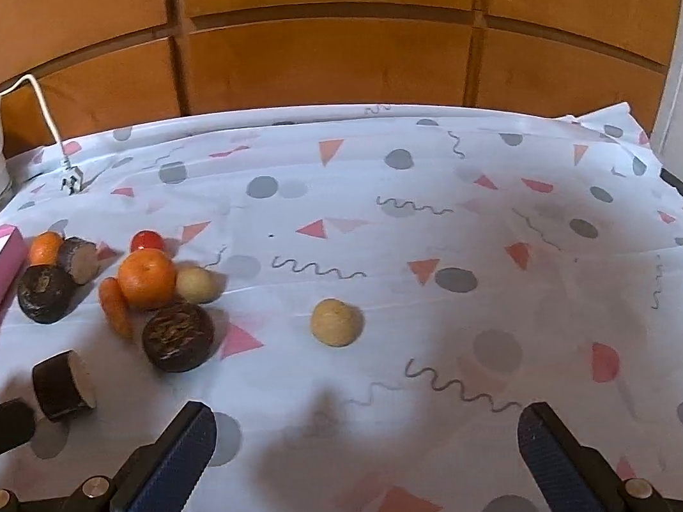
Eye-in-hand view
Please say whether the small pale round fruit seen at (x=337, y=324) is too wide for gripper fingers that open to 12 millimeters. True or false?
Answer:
True.
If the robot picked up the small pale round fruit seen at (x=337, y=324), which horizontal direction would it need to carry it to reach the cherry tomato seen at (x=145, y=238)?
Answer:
Left.
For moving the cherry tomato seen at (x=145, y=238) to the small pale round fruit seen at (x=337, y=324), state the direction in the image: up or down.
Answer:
Down.
